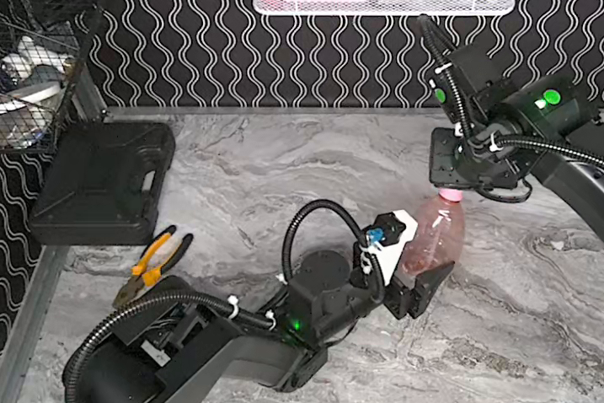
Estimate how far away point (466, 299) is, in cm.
98.3
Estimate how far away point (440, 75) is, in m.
0.624
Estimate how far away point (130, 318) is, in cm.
48.4
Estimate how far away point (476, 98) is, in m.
0.599
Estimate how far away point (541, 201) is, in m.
1.096
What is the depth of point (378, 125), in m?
1.220
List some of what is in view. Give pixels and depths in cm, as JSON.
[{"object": "black plastic tool case", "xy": [99, 181], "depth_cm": 105.8}, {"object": "white items in mesh basket", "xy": [20, 112], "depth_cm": 75.2}]
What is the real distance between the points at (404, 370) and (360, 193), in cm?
32.5
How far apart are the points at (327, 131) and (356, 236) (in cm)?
50.0
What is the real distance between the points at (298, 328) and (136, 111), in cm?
70.3
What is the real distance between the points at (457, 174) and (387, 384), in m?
0.356
